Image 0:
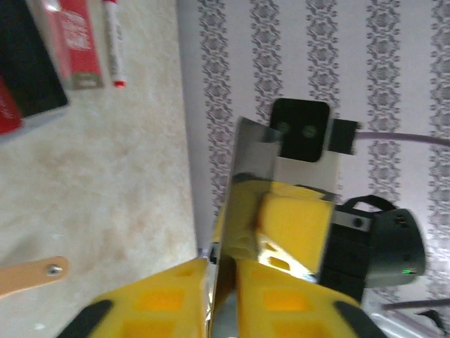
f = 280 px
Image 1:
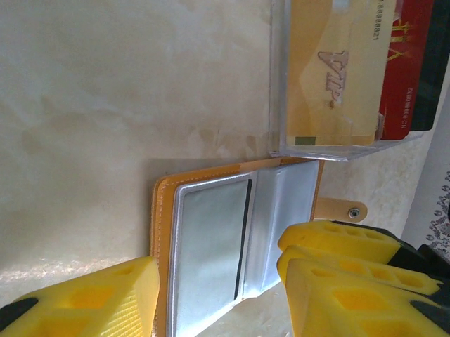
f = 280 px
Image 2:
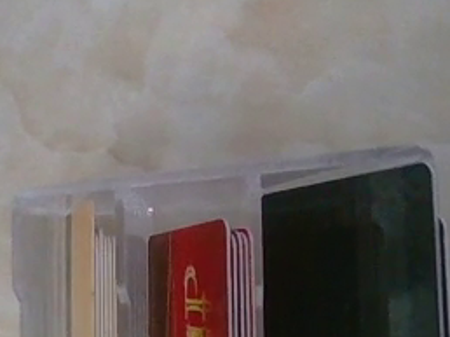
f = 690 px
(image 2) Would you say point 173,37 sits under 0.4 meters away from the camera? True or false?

True

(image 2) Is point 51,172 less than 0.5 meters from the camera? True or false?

True

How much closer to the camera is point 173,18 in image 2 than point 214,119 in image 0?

0.526 meters

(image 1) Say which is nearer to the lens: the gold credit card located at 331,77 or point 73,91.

Point 73,91

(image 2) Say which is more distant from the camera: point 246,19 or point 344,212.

Point 246,19

